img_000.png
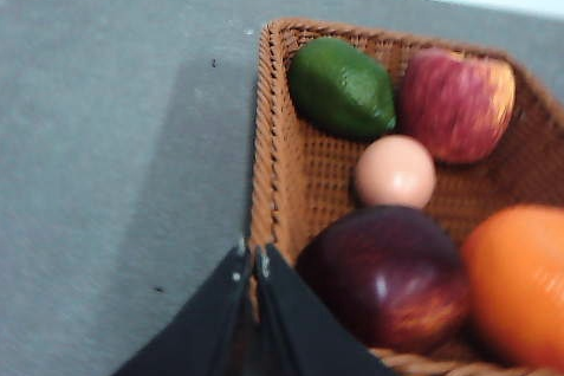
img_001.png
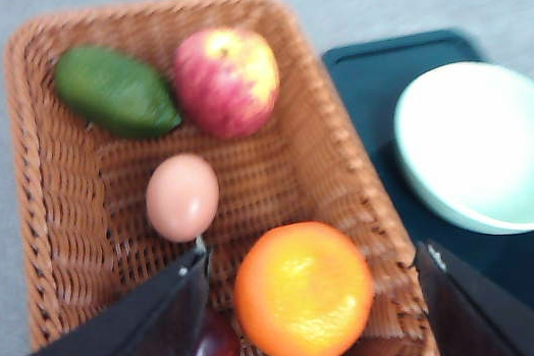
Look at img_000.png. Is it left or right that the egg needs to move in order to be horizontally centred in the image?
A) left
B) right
A
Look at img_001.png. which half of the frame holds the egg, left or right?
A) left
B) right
A
